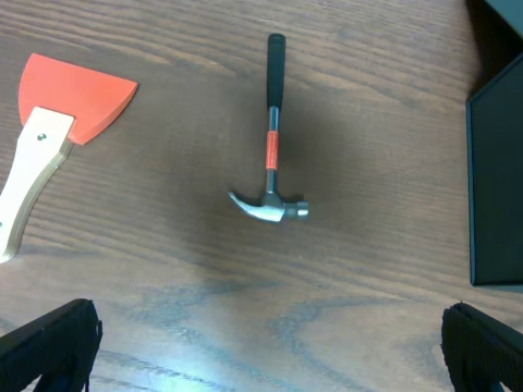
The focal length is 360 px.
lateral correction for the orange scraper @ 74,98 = left
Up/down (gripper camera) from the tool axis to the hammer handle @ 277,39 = up
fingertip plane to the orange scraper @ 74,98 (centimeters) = 24
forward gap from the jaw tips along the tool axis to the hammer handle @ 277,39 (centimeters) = 30
